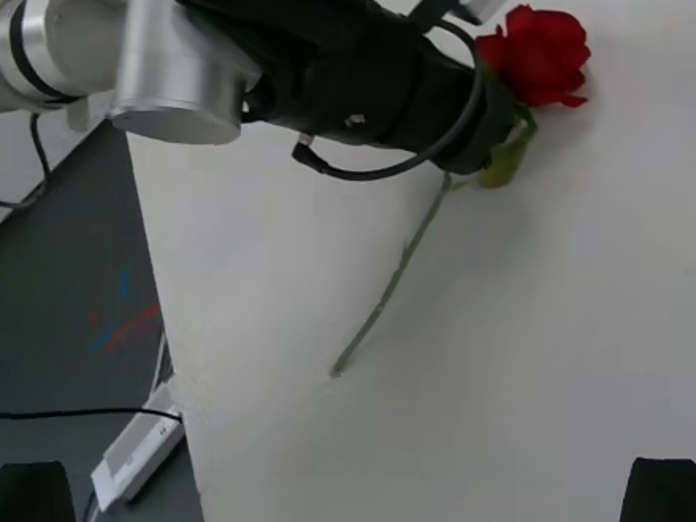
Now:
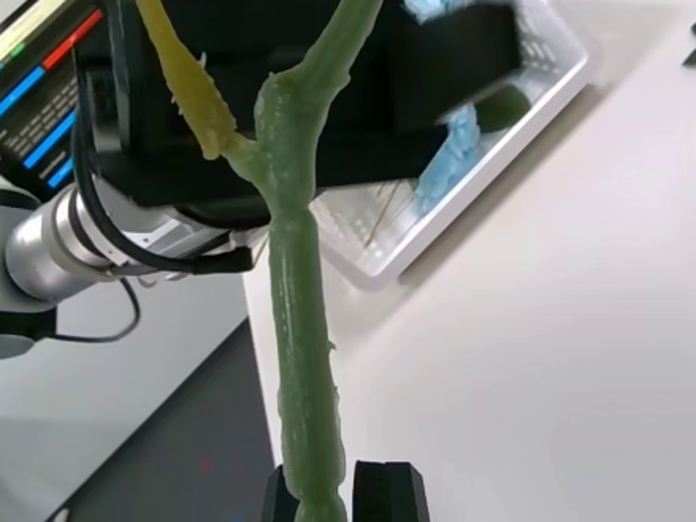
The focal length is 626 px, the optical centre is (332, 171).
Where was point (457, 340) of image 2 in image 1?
hidden
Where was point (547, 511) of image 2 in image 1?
[332, 213]
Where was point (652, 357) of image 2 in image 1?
hidden
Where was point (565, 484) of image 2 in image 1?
[346, 195]
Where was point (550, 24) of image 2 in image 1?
out of view
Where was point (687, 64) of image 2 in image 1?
out of view
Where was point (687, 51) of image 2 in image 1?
out of view
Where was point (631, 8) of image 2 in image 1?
out of view
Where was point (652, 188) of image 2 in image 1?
out of view
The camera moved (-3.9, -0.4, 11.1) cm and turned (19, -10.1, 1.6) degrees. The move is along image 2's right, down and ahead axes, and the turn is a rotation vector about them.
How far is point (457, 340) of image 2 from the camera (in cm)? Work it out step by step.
Same point in image 1: hidden, so can't triangulate
Depth: about 56.5 cm
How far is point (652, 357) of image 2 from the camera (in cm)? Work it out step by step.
Same point in image 1: hidden, so can't triangulate
Depth: about 41.3 cm
